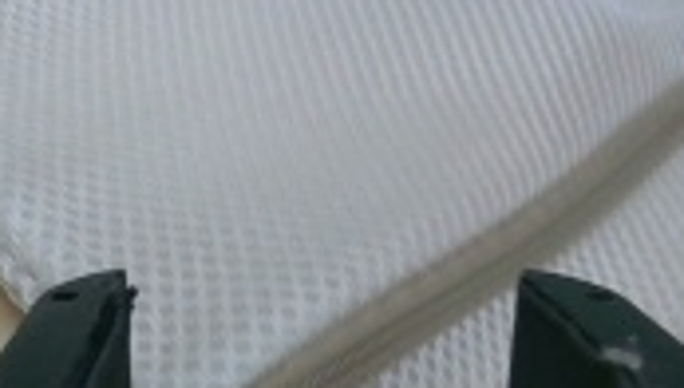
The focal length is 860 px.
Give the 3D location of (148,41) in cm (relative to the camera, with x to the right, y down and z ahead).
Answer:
(-4.9, -3.8, 21.6)

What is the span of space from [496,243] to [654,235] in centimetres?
4.4

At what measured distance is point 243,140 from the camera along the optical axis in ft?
0.65

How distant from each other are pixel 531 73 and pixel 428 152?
4.5 cm

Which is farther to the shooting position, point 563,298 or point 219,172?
point 219,172

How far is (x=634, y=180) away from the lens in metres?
0.22

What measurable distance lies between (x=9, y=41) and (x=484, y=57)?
121 millimetres

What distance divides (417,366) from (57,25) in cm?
12.3

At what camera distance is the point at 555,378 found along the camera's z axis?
0.295ft

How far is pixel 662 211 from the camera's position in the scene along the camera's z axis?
0.716 feet

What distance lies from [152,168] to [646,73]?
145mm

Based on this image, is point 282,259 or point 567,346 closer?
point 567,346

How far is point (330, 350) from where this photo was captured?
0.16 meters

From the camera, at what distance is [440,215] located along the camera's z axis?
0.19 m

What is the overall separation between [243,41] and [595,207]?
9.6cm

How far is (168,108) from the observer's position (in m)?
0.20

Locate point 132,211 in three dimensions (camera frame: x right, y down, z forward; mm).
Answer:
(-43, 4, 174)

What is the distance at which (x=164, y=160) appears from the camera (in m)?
0.19

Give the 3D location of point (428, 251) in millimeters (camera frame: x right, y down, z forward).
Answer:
(18, 12, 184)

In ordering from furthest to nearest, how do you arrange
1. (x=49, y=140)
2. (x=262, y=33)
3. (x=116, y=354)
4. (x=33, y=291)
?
(x=262, y=33), (x=49, y=140), (x=33, y=291), (x=116, y=354)

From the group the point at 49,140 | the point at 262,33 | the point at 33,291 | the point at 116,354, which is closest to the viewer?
the point at 116,354

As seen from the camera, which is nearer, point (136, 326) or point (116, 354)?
point (116, 354)

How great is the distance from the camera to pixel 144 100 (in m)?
0.20
